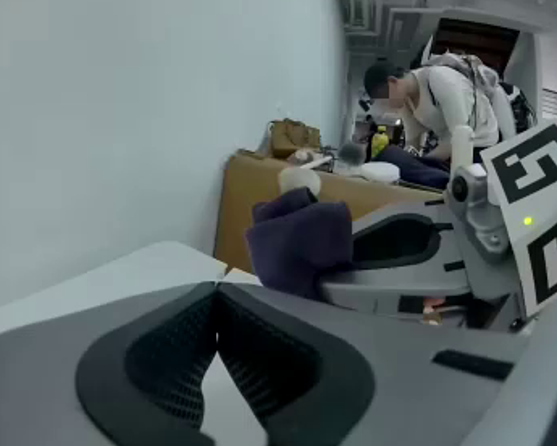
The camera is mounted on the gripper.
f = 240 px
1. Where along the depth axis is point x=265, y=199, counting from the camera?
72.7 centimetres from the camera.
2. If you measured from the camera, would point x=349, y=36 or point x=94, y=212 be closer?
That's point x=94, y=212.
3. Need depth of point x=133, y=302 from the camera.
It's 8.3 centimetres away.
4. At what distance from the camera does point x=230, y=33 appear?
It's about 59.5 centimetres away.
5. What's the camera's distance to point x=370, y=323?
8.6 centimetres from the camera.
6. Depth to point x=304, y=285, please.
Somewhere near 17.6 centimetres.
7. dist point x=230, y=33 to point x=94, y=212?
roughly 65.2 centimetres
